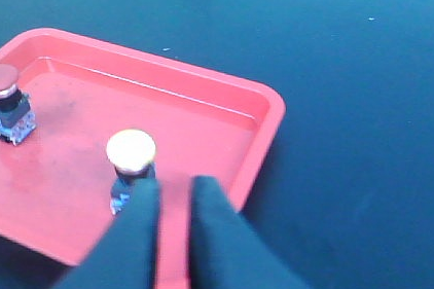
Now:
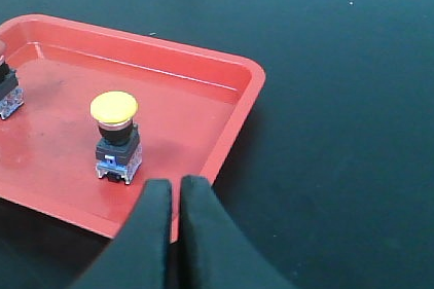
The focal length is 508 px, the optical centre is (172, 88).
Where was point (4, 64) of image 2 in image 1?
[17, 91]
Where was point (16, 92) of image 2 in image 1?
[29, 116]
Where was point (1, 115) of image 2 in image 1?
[13, 141]
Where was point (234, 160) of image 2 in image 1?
[252, 198]
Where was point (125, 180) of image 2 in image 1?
hidden
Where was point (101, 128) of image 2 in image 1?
[118, 170]
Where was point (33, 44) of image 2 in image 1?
[44, 59]
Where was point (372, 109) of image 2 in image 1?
[393, 142]
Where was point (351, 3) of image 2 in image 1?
[371, 18]
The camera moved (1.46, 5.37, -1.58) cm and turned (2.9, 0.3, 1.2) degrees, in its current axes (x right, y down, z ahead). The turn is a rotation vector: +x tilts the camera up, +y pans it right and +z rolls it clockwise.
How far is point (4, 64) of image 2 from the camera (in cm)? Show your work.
In image 1: (17, 91)
Lens distortion: small
Corrected for the turn = (17, 91) rotated by (-2.9, -0.3, -1.2) degrees = (14, 120)
Shift in y = 120 - 64 = 56 px
Pixels from centre = 120 - 88 = 32 px
Depth = (focal length · move down - pixels from centre · move ahead) / shift = (508 · 5.37 - 32 · (-1.58)) / 56 = (2727.96 - (-50.56)) / 56 = 2778.52 / 56 = 49.6 cm
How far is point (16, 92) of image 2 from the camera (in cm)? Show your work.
In image 1: (29, 116)
Lens distortion: small
Corrected for the turn = (29, 116) rotated by (-2.9, -0.3, -1.2) degrees = (26, 145)
Shift in y = 145 - 92 = 53 px
Pixels from centre = 145 - 88 = 57 px
Depth = (focal length · move down - pixels from centre · move ahead) / shift = (508 · 5.37 - 57 · (-1.58)) / 53 = (2727.96 - (-90.06)) / 53 = 2818.02 / 53 = 53.2 cm
